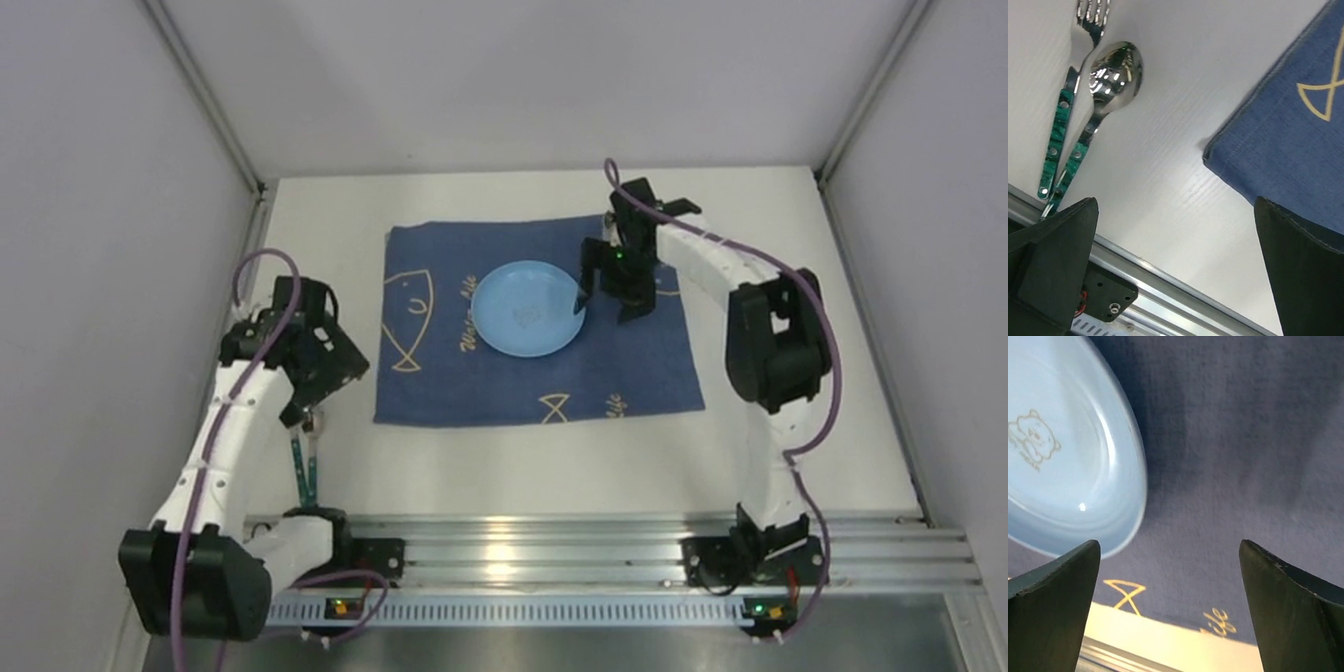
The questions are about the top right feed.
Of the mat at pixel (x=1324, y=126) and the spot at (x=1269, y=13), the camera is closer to the spot at (x=1269, y=13).
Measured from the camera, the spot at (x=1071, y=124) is 0.248 m away.
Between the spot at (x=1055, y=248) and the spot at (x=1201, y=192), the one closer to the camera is the spot at (x=1055, y=248).
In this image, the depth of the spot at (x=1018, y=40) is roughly 0.215 m.
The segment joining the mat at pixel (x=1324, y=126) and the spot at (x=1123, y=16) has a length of 0.201 m.
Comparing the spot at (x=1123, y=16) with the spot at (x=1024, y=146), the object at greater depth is the spot at (x=1024, y=146).
